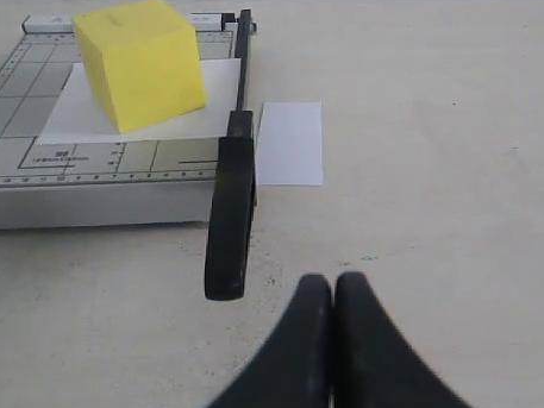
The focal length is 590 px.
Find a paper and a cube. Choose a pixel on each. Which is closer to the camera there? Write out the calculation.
Paper: pixel (77, 120), depth ~ 39.8 cm
Cube: pixel (138, 46), depth ~ 36.0 cm
Comparison: 36.0 < 39.8
Answer: cube
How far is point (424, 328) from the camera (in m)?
0.316
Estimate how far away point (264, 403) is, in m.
0.072
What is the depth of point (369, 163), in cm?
42.7
